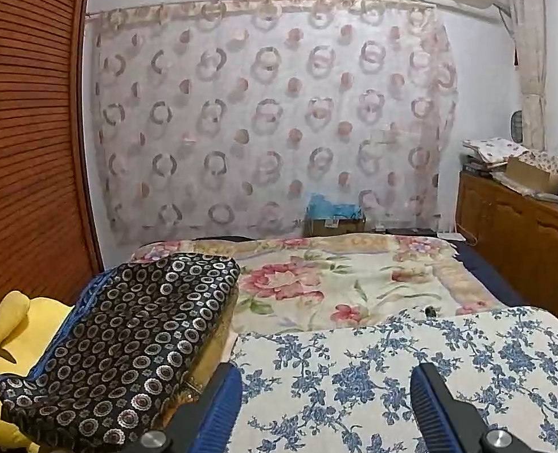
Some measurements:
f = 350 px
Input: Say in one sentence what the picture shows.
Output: The picture shows a bedroom with a bed covered in floral fabrics, a patterned curtain behind it and a wooden cabinet to the right.
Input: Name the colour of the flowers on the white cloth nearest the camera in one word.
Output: Blue
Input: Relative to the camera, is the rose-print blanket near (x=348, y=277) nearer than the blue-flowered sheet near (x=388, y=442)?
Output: no
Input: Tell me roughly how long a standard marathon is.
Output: A standard marathon is about 42.2 kilometres long.
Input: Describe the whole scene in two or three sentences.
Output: A bedroom is seen from a gripper whose two dark and blue fingers show at the bottom edge. Floral fabrics are spread over a bed, with a dark circle-patterned cloth on the left and a sheer curtain with ring shapes on the far wall. A wooden cabinet with items piled on top stands on the right, and reddish-brown slats line the left side.
